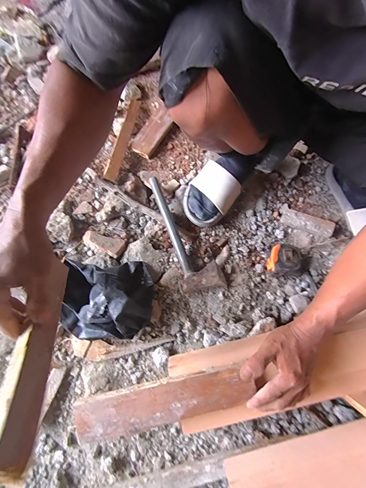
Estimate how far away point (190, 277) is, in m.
0.527
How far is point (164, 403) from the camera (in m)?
0.358
